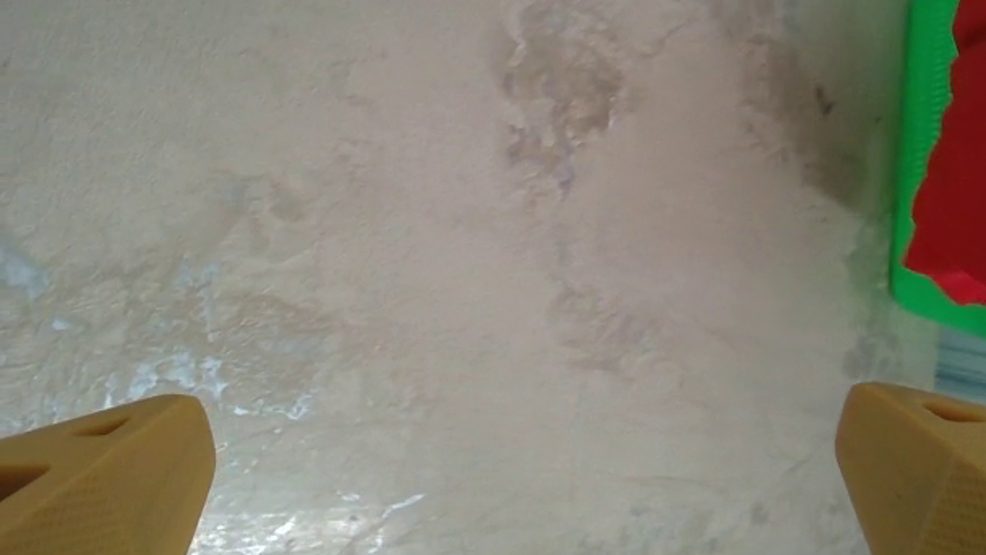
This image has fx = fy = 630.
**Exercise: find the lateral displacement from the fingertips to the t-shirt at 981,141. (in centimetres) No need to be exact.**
Right: 25 centimetres.

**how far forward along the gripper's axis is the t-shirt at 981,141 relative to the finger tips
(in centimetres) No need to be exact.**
24 centimetres.

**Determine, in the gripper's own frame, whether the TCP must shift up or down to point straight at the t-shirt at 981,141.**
Down.

